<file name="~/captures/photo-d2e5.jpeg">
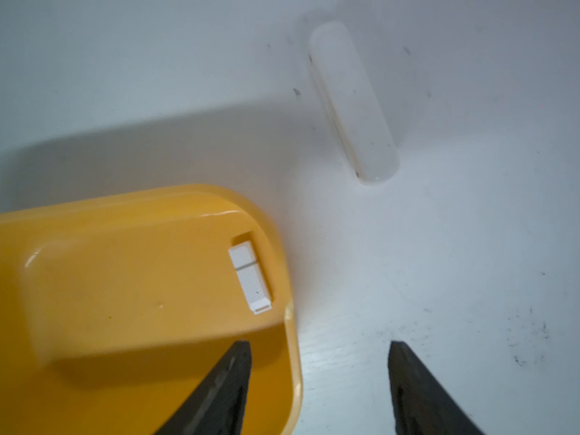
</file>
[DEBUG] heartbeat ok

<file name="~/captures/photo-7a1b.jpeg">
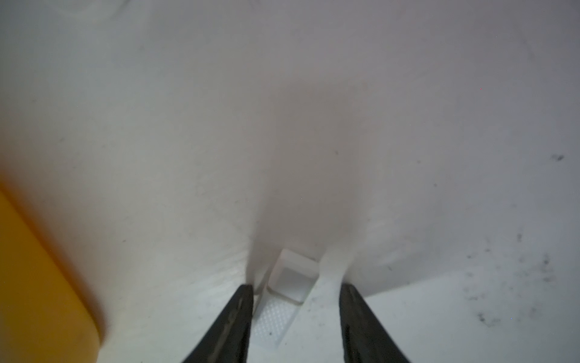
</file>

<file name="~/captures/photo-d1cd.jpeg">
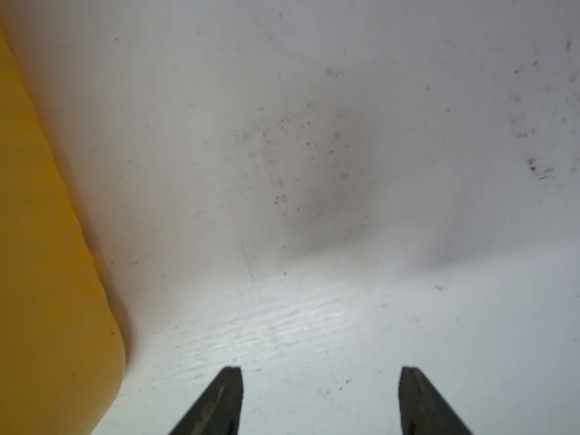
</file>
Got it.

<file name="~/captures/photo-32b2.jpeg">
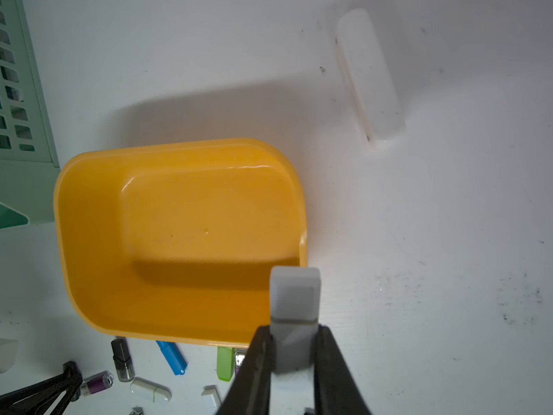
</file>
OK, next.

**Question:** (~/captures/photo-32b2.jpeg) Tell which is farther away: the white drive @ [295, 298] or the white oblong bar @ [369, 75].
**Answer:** the white oblong bar

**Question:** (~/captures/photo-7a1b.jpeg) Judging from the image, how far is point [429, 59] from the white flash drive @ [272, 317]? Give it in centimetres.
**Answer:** 11.1cm

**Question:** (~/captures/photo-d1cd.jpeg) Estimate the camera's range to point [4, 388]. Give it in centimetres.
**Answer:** 8.5cm

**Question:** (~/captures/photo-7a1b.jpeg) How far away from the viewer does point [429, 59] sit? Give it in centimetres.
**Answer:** 6.3cm

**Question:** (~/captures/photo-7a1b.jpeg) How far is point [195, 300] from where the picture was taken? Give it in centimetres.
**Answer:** 10.1cm

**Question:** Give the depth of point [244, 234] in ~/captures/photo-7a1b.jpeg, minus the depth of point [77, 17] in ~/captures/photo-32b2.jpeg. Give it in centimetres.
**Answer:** -18.6cm

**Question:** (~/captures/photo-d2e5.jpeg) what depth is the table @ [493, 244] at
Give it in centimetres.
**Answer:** 18.5cm

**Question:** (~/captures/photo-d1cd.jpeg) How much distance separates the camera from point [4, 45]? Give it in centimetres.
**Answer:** 11.7cm

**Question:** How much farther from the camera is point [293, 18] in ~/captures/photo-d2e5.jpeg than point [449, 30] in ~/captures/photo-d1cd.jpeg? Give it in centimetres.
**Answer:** 8.9cm

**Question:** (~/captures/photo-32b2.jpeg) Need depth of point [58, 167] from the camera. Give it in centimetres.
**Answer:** 30.8cm

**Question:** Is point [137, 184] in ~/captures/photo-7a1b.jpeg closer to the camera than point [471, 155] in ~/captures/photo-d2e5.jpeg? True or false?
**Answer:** true

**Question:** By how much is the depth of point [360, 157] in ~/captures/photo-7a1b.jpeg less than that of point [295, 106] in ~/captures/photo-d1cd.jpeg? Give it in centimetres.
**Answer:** 4.0cm

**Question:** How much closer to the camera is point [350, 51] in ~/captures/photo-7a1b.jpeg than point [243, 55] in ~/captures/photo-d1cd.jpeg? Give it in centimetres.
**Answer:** 4.8cm

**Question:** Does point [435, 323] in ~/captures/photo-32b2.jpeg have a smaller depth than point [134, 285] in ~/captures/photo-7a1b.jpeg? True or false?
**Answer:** false

